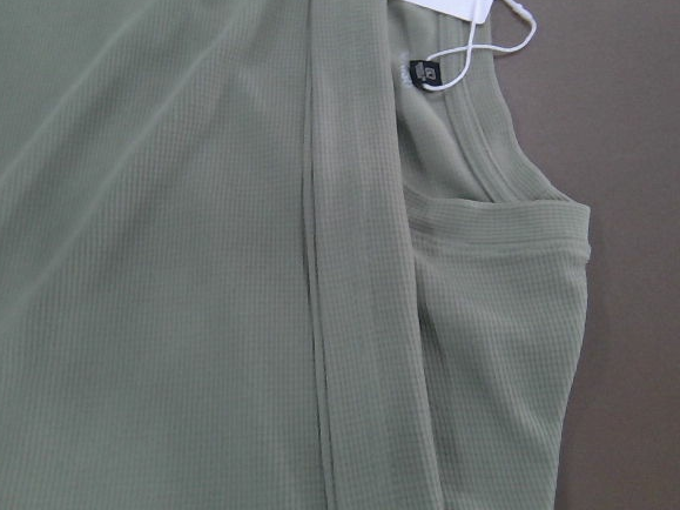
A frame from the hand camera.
How far is the surface at (273, 364) from me, looking through this camera, in inches? Answer in JSON.

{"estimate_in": 8.1}

Can you estimate how far the surface at (17, 259) is from the surface at (173, 210), in inches? Answer in JSON.

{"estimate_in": 2.5}

What's the range from the camera to the surface at (17, 259), in inches? Answer in JSON.

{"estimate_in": 8.6}

Work out how far the surface at (546, 425) is from the surface at (273, 364). Measure in inches. Answer in JSON.

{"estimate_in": 4.1}

What's the camera's distance to the surface at (437, 189), in inches? Answer in JSON.

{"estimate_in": 9.0}

